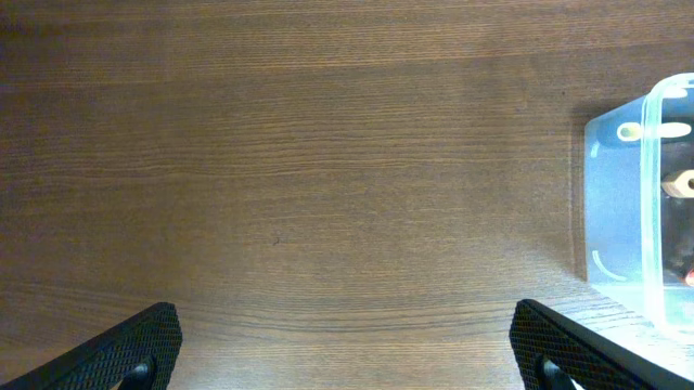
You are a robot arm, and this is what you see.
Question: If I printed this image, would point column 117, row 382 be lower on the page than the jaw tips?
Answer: Yes.

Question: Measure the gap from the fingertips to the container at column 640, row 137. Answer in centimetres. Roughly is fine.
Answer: 27 centimetres in a straight line.

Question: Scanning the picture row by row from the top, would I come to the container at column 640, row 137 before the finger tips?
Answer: Yes.

